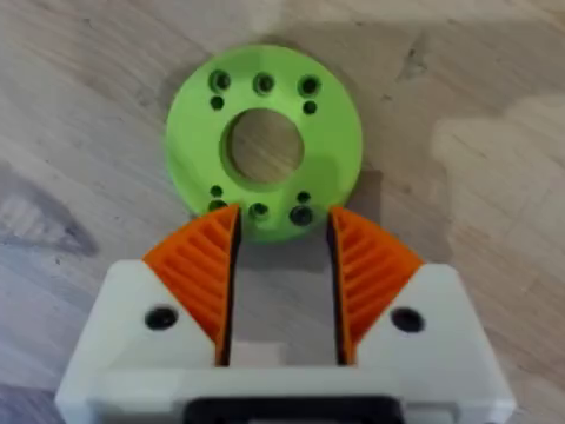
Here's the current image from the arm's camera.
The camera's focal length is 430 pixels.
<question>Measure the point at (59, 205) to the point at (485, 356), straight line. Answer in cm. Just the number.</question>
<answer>20.7</answer>
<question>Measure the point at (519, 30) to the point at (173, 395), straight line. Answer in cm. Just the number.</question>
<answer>20.5</answer>
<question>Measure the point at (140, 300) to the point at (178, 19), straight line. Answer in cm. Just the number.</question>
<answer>13.0</answer>
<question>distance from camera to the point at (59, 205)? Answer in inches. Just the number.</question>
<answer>8.9</answer>
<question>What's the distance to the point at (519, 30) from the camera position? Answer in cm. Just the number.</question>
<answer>19.5</answer>
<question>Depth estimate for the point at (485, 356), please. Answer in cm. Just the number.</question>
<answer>12.2</answer>
